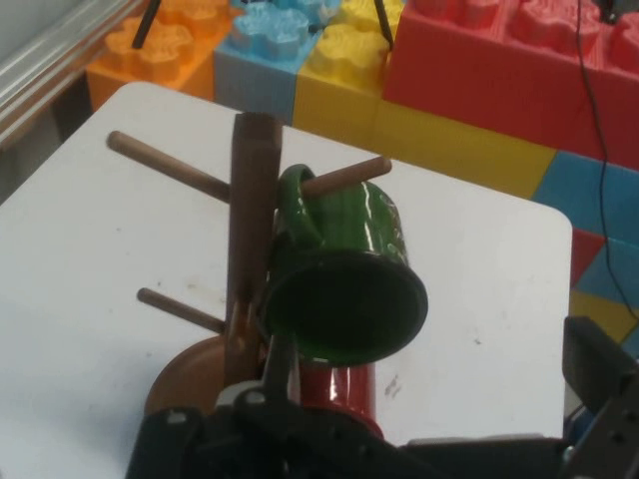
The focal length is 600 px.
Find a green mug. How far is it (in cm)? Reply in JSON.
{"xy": [344, 291], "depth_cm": 37.0}
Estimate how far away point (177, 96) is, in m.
0.781
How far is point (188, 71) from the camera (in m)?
0.978
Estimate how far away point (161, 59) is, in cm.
93.3
